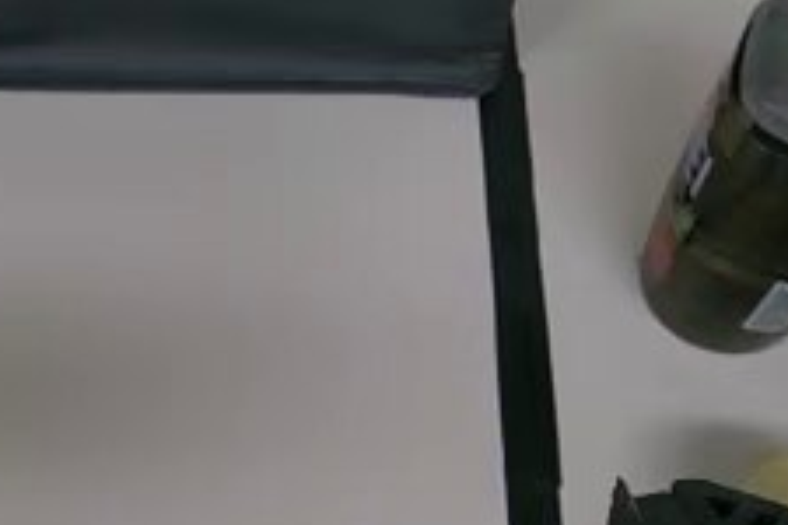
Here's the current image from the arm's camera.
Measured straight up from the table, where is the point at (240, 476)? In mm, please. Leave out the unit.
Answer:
0
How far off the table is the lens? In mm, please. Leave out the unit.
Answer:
438
